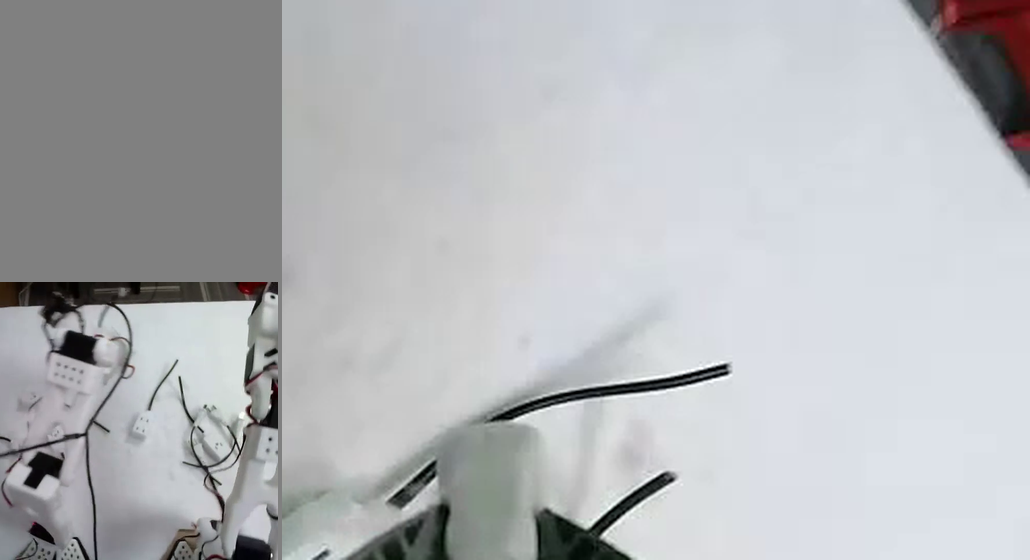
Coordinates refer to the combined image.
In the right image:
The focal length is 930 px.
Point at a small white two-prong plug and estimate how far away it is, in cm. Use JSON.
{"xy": [489, 527], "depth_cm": 11.7}
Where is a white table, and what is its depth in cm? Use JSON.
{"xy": [392, 106], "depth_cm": 29.3}
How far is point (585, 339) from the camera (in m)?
0.34
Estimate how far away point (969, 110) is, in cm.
43.0
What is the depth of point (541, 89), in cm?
31.9
